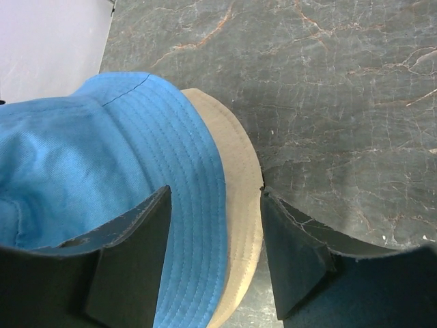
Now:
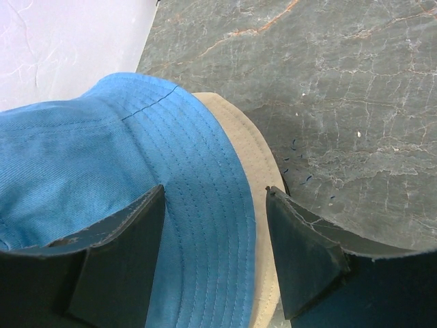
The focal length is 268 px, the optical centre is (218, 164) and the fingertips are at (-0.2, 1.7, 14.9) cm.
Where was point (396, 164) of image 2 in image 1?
[297, 154]
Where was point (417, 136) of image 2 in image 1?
[310, 132]
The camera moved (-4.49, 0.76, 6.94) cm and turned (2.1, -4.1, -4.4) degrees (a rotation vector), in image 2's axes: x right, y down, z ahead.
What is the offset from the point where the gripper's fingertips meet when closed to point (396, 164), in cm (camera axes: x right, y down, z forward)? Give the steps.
Same point in image 1: (297, 154)
Lens distortion: small
Without the rotation = (297, 154) rotated by (-2.1, 4.1, 4.4) degrees = (318, 171)
Shift in x = 318 - 396 = -78 px
Pixels from centre = 318 - 218 = 100 px
Depth = (focal length * move right - pixels from centre * move ahead) / shift = (268 * (-4.49) - 100 * 6.94) / (-78) = (-1203.32 - 694) / (-78) = -1897.32 / (-78) = 24.3 cm
Right of the camera: about 16.4 cm
Down from the camera: about 0.0 cm
From the fingertips = (right, down, depth) - fingertips = (16.4, 0.0, 24.3) - (-0.2, 1.7, 14.9) = (16.6, -1.7, 9.4) cm
Would closing now pinch that exact spot? no
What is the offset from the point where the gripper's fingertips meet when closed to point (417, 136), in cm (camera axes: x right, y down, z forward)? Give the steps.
Same point in image 1: (310, 132)
Lens distortion: small
Without the rotation = (310, 132) rotated by (-2.1, 4.1, 4.4) degrees = (334, 149)
Shift in x = 334 - 417 = -83 px
Pixels from centre = 334 - 218 = 116 px
Depth = (focal length * move right - pixels from centre * move ahead) / shift = (268 * (-4.49) - 116 * 6.94) / (-83) = (-1203.32 - 805.04) / (-83) = -2008.36 / (-83) = 24.2 cm
Right of the camera: about 18.3 cm
Down from the camera: about -2.6 cm
From the fingertips = (right, down, depth) - fingertips = (18.3, -2.6, 24.2) - (-0.2, 1.7, 14.9) = (18.5, -4.3, 9.3) cm
Would closing now pinch that exact spot? no
